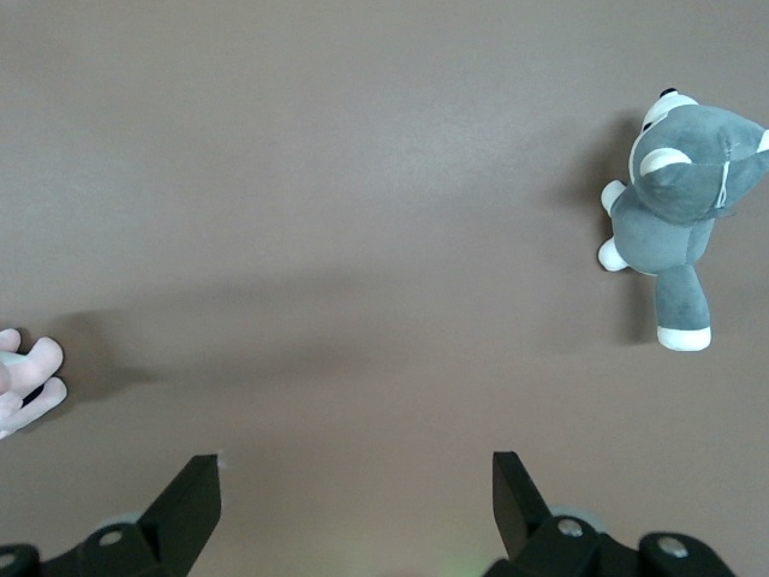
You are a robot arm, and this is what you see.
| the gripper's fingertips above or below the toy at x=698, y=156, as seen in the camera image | below |
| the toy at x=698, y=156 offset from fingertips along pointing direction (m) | 0.28 |
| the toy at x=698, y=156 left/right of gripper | right |
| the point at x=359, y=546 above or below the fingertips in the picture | below |
